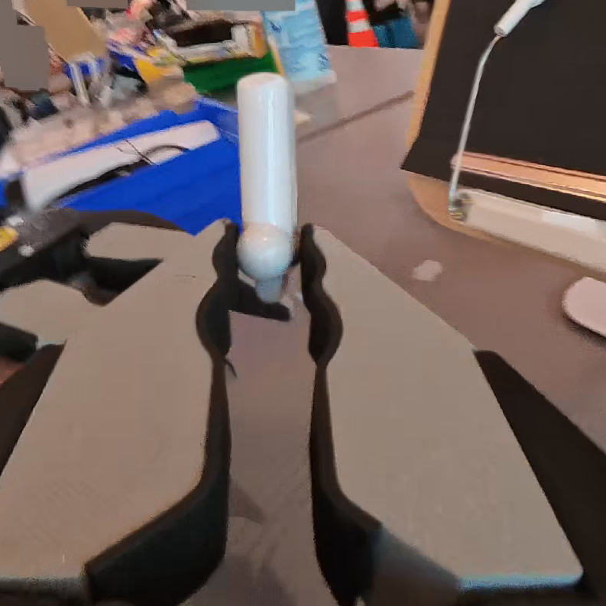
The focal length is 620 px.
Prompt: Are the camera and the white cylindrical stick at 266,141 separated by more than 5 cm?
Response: yes

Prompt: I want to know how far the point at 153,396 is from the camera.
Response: 8.5 cm

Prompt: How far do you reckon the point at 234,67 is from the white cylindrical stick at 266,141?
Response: 111.4 cm

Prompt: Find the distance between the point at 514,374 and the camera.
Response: 9.3 cm

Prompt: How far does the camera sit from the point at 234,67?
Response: 115.3 cm

